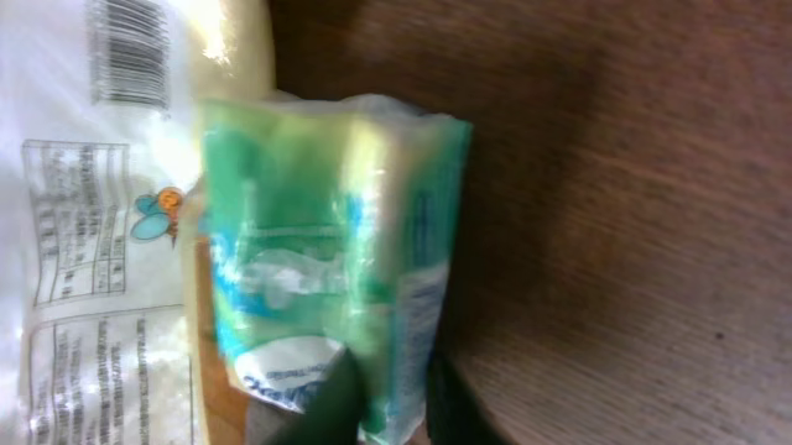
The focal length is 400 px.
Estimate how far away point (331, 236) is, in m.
0.077
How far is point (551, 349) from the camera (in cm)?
9.0
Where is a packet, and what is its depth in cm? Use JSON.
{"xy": [334, 174], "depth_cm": 7.3}
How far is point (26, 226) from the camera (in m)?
0.092
